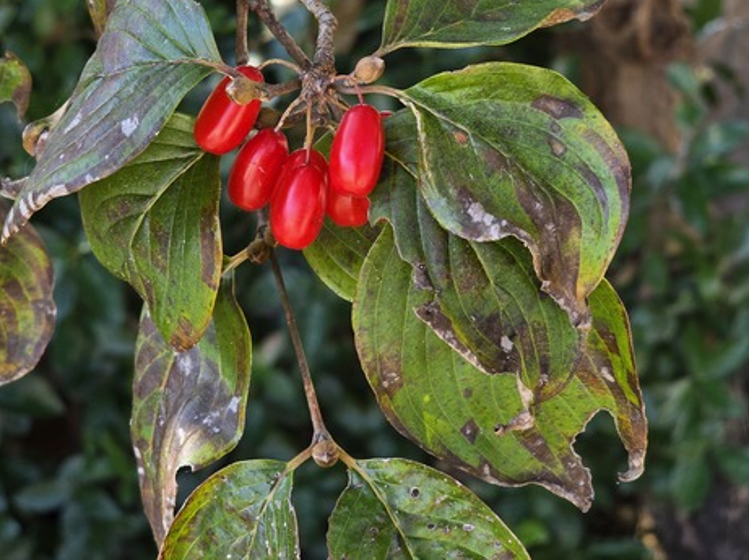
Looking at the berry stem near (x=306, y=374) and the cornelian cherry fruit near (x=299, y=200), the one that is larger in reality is the berry stem.
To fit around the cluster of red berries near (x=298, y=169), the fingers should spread 0.029 m.
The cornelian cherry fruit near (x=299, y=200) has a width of 0.008 m.
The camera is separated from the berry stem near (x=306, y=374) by 0.330 m.
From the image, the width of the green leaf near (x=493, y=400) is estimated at 0.037 m.
